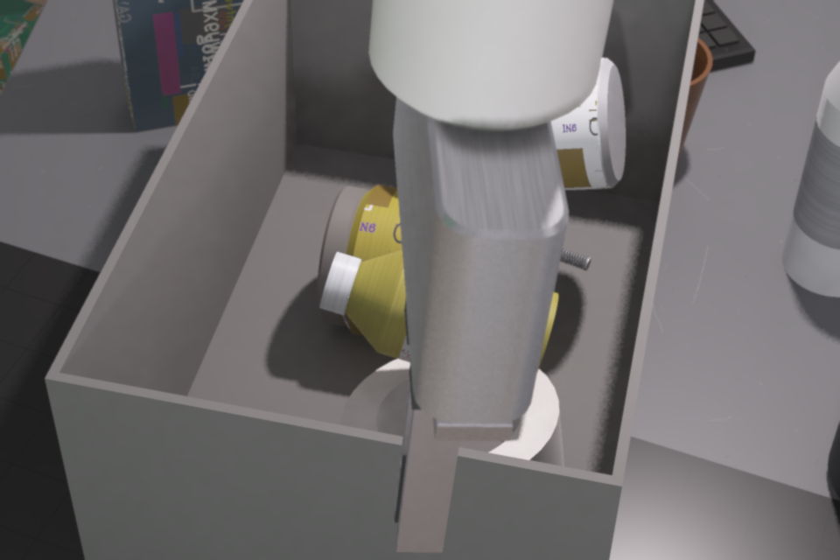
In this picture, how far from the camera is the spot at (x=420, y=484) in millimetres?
Approximately 459 millimetres.
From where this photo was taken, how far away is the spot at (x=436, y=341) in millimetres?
Close to 350 millimetres.
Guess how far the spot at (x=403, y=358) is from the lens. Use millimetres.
Somewhere near 803 millimetres.
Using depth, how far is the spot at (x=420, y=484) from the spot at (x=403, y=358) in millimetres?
approx 345 millimetres
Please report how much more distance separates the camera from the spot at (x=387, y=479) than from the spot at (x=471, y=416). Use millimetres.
343 millimetres behind.
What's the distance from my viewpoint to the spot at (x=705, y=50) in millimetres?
1041 millimetres from the camera.
